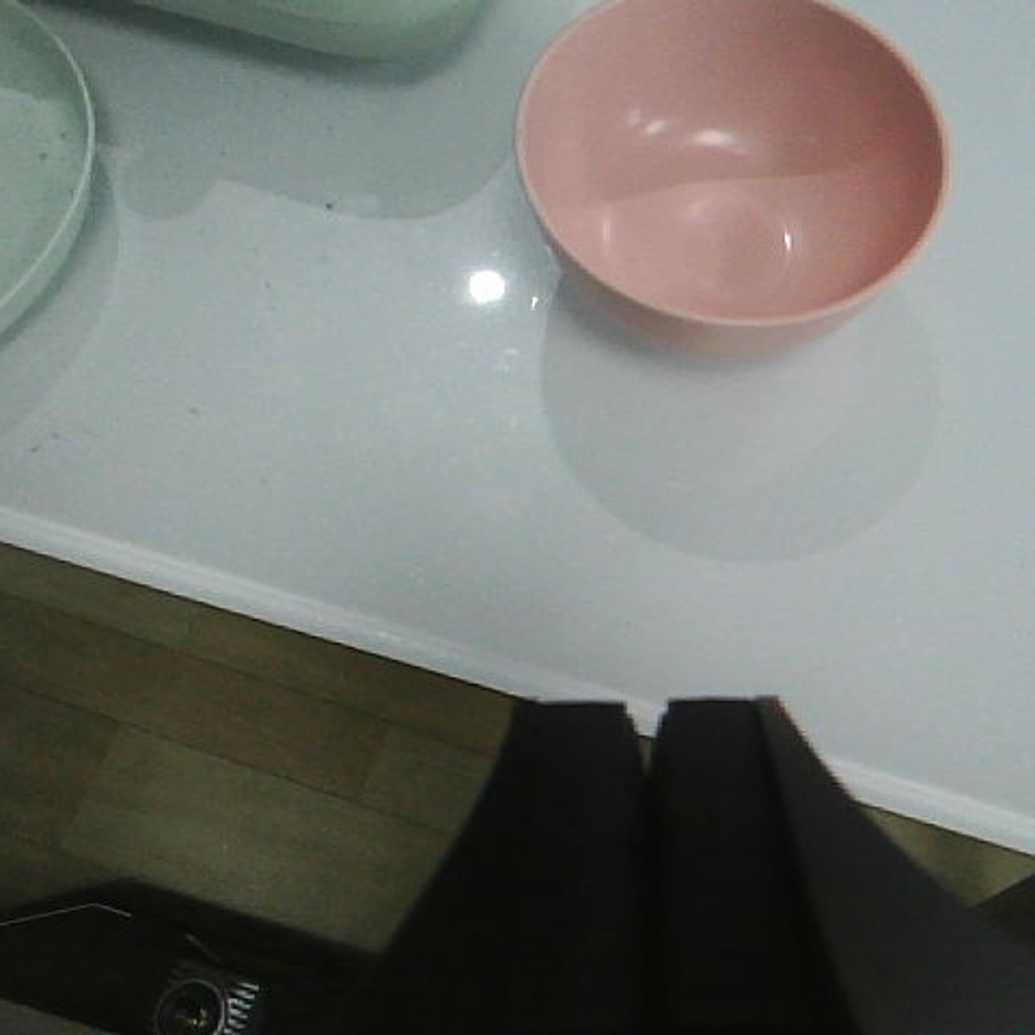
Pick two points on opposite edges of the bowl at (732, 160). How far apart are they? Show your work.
Real size ≈ 13.1 cm
Opposite edges: (520, 174), (945, 174)
Size in the image = 945 - 520 = 425 px
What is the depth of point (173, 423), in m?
0.344
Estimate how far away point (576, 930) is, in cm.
7.5
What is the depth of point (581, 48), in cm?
33.6
